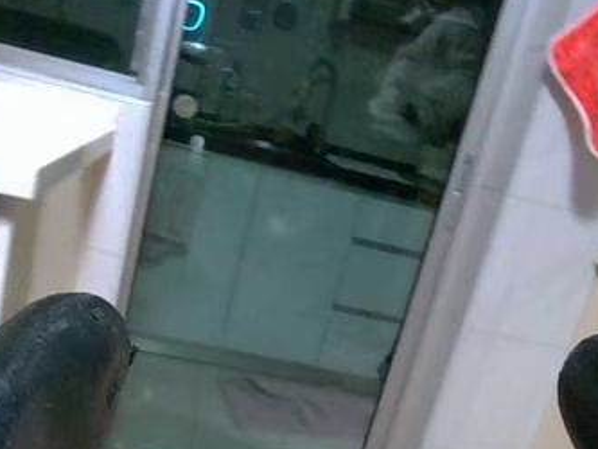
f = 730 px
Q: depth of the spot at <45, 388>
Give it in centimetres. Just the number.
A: 7.3
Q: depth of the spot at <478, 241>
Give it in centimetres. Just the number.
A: 133.3
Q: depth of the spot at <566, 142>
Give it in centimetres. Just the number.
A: 126.2
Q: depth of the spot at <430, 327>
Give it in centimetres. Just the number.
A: 141.2
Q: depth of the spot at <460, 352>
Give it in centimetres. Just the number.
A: 133.0
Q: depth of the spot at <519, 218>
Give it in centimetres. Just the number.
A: 128.9
